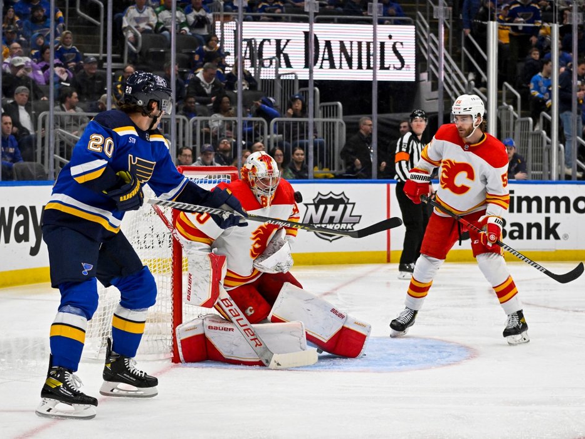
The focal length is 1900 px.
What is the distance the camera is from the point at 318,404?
6930 millimetres

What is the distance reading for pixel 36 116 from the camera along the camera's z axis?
1578cm

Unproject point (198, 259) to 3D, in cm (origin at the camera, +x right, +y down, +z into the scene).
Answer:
(-41, 17, 818)

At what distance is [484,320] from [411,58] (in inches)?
330

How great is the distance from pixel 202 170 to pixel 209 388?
2.53 metres

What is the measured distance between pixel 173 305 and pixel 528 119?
1146 centimetres

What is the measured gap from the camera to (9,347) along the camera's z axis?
9387 mm

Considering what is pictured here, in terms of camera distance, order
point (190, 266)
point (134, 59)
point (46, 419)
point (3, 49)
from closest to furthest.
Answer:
1. point (46, 419)
2. point (190, 266)
3. point (3, 49)
4. point (134, 59)

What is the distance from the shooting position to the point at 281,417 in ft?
21.4

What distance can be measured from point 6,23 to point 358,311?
471 cm

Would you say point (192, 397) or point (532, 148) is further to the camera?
point (532, 148)

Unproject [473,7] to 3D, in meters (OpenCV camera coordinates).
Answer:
(1.85, -2.17, 19.44)

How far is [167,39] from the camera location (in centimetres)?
1768

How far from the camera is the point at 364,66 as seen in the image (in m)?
18.9

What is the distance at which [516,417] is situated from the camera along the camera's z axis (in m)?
6.56

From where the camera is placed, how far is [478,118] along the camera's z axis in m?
9.68

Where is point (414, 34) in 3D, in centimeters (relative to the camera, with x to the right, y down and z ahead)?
(124, -189, 1936)

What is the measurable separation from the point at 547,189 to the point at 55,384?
12.8m

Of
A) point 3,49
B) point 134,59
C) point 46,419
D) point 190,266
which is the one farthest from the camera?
point 134,59

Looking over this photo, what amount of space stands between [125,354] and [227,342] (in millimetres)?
1243

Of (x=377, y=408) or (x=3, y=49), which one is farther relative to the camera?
(x=3, y=49)

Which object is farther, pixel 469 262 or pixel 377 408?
pixel 469 262

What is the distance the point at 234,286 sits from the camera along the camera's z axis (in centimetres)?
855
